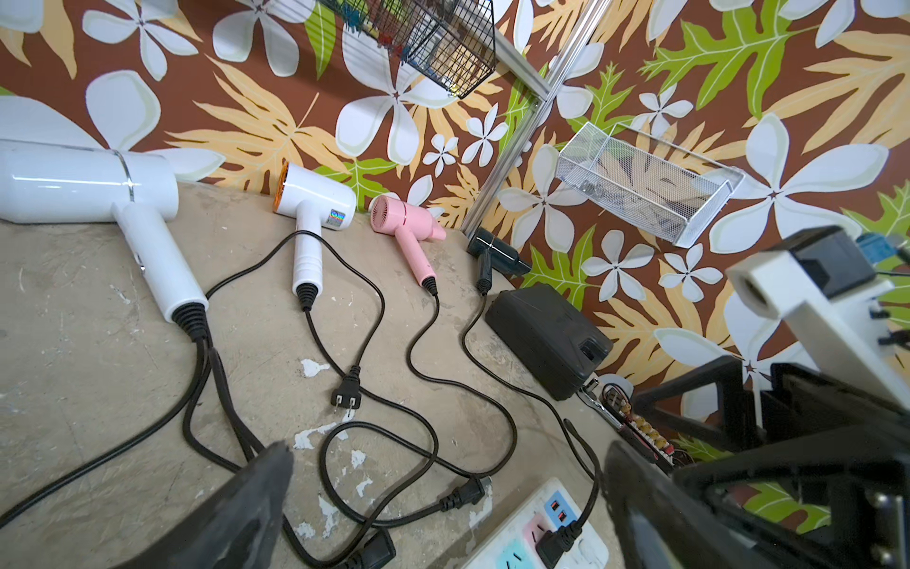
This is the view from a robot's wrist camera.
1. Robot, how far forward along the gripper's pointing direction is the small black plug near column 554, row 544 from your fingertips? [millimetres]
87 millimetres
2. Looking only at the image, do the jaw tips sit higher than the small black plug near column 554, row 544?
yes
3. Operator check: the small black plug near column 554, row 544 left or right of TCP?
right
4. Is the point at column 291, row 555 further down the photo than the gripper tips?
yes
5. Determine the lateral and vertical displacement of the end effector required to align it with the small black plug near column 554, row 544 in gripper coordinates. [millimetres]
right 89 millimetres; down 228 millimetres
